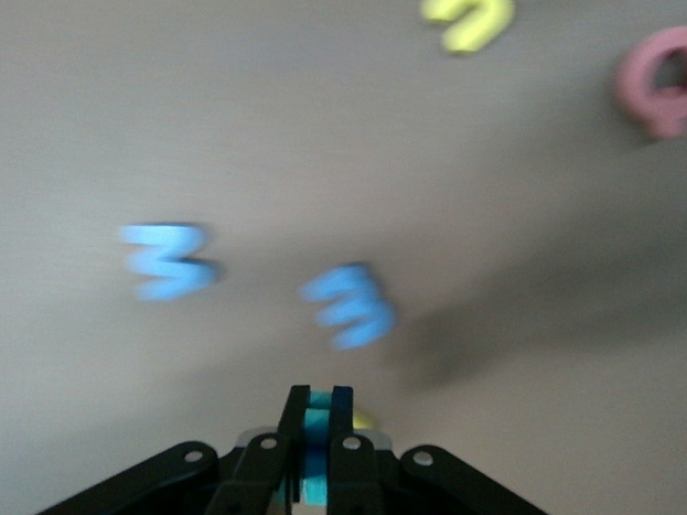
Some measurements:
Input: What distance is point 35,249 from the camera at? Roughly is fine.
Output: Maybe 226 mm.
Input: what's the real distance point 561,364 to point 371,13
Roughly is fine.
Output: That's roughly 177 mm.
Input: What's the distance from my viewpoint to point 561,364? Roughly is fine.
Output: That's 197 mm.
Input: What's the camera depth reading for point 371,13? Roughly is fine.
Output: 176 mm or so.
Input: Is it the case that point 268,450 lies farther from the camera than point 423,107?
Output: No.
